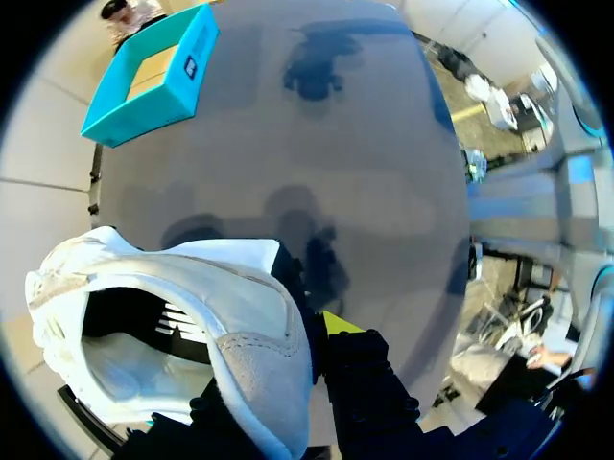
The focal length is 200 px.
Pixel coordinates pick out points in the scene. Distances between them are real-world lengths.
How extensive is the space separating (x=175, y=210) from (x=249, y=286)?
0.38 meters

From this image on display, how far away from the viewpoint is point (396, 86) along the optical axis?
36.6 centimetres

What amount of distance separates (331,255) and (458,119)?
1845 millimetres

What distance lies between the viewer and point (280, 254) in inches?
4.70

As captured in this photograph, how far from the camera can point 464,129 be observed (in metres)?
1.19

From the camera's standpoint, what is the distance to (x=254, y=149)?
0.36 meters

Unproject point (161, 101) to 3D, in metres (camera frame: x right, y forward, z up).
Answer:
(-0.275, 0.250, 0.255)

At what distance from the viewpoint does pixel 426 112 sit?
1.218ft

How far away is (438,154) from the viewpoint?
37.6 cm

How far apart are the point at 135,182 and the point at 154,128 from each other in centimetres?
13.8

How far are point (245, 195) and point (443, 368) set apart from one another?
2.347ft

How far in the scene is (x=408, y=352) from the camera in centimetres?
39.2

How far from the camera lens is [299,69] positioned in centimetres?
35.4

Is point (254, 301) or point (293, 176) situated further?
point (293, 176)

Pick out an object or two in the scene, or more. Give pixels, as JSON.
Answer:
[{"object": "shoe", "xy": [241, 317]}]

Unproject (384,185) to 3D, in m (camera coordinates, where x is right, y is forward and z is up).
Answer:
(0.156, 0.372, 0.097)

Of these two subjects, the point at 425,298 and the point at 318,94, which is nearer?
the point at 318,94
